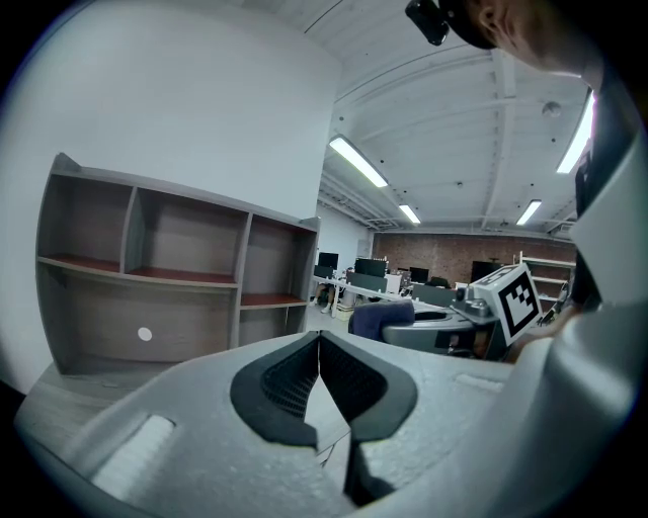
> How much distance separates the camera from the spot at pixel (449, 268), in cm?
398.4 centimeters.
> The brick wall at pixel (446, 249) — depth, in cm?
The brick wall at pixel (446, 249) sits about 411.0 centimeters away.
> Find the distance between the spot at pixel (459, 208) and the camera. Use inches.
119.4 inches.
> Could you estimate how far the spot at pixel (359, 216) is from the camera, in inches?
Looks like 188.7 inches.
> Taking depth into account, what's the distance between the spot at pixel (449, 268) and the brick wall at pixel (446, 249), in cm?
Around 62.3 centimeters.
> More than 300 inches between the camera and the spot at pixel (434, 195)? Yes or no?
No.
